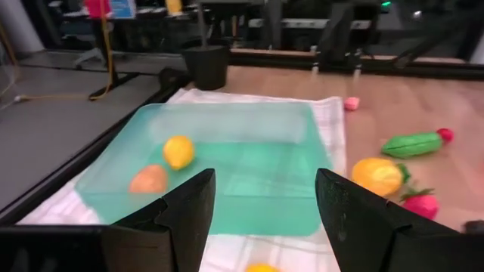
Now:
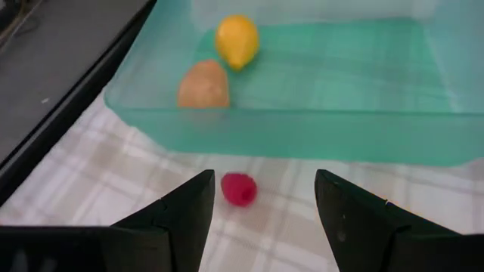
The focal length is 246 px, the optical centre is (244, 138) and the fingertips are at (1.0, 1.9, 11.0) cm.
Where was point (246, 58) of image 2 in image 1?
[183, 163]
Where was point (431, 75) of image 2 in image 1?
[300, 178]
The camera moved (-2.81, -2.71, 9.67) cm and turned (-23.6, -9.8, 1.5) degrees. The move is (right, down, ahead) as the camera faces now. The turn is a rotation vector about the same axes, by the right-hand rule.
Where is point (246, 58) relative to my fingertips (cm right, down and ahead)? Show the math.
In image 1: (183, 163)
Lens distortion: small
Corrected for the turn = (183, 163) rotated by (23.6, 9.8, -1.5) degrees = (224, 61)
Shift in x = 224 − 246 = -22 px
Pixels from centre = 224 − 244 = -20 px
Depth = (focal length × move right − pixels from centre × move ahead) ÷ shift = (246 × (-2.81) − (-20) × 9.67) ÷ (-22) = (-691.26 − (-193.4)) ÷ (-22) = -497.86 ÷ (-22) = 22.6 cm
Right of the camera = (x − centre x) × depth ÷ focal length = (246 − 244) × 22.6 ÷ 246 = 0.2 cm
Down from the camera = (y − centre y) × depth ÷ focal length = (58 − 138) × 22.6 ÷ 246 = -7.3 cm
Offset = (right, down, depth) − fingertips = (0.2, -7.3, 22.6) − (1.0, 1.9, 11.0) = (-0.8, -9.2, 11.6) cm
Between the fingers? no
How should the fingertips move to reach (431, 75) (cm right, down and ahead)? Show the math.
In image 1: (300, 178)
Lens distortion: small
Corrected for the turn = (300, 178) rotated by (23.6, 9.8, -1.5) degrees = (349, 72)
Shift in x = 349 − 431 = -82 px
Pixels from centre = 349 − 244 = 105 px
Depth = (focal length × move right − pixels from centre × move ahead) ÷ shift = (246 × (-2.81) − 105 × 9.67) ÷ (-82) = (-691.26 − 1015.35) ÷ (-82) = -1706.61 ÷ (-82) = 20.8 cm
Right of the camera ≈ 16.0 cm
Down from the camera ≈ -5.5 cm
Offset = (right, down, depth) − fingertips = (16.0, -5.5, 20.8) − (1.0, 1.9, 11.0) = (15.0, -7.4, 9.8) cm
Between the fingers? no
